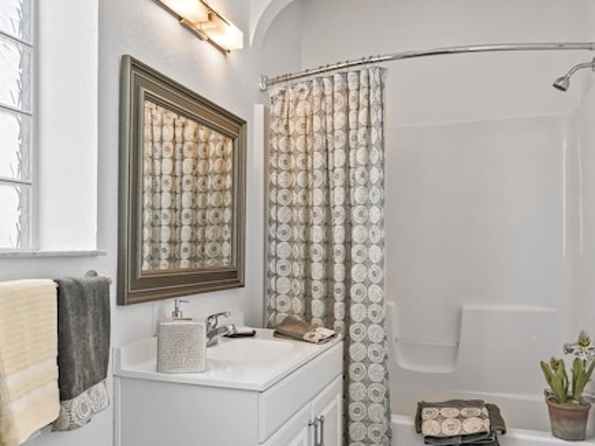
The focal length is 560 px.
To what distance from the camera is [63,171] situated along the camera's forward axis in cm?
155

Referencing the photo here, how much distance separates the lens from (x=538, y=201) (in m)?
3.14

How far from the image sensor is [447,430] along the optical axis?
2.38m

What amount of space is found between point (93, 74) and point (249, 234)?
1187 mm

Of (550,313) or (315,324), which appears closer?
(315,324)

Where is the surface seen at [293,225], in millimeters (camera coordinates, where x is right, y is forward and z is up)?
(-21, 2581, -12)

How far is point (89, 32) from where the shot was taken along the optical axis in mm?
1585

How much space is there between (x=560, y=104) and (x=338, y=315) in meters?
1.73

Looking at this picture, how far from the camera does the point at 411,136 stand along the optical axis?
11.0 feet

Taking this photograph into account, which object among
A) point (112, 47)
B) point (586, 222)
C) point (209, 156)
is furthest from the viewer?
point (586, 222)

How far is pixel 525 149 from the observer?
3180mm

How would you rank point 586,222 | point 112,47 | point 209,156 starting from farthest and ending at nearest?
point 586,222
point 209,156
point 112,47

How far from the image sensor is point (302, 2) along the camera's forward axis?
3.48m

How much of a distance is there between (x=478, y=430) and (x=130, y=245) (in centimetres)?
162

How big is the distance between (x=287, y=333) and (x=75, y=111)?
117 centimetres

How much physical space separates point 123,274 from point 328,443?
1.07 m

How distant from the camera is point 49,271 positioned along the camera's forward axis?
140 centimetres

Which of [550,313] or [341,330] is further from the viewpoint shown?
[550,313]

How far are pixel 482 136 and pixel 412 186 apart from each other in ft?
1.52

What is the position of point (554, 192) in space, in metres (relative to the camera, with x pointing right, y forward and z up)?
(1.37, 3.12, 0.16)

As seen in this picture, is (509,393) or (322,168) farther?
(509,393)

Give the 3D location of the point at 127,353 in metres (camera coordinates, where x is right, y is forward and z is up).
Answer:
(-0.52, 1.66, -0.40)

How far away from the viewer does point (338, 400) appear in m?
2.30
